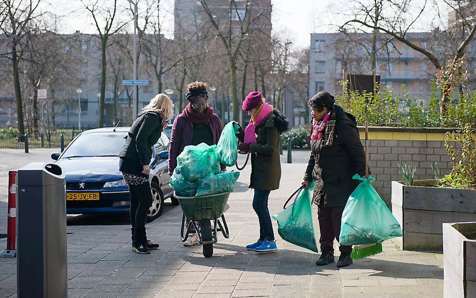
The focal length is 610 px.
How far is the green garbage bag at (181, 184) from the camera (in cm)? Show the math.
Edges: (170, 177), (195, 194)
Actual size ≈ 31.6 cm
Size in pixels = √((195 - 170)² + (194 - 177)²) = 30 px
Depth = focal length × actual size / size in pixels = 610 × 31.6 / 30 = 642.5 cm
